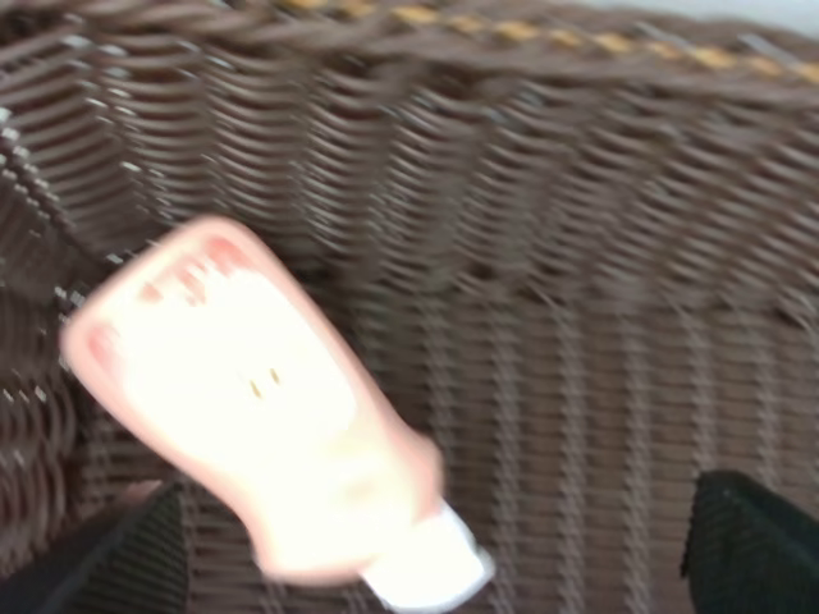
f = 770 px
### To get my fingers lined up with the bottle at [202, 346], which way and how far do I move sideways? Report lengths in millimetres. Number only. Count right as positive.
-53

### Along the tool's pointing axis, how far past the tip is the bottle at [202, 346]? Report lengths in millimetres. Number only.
64

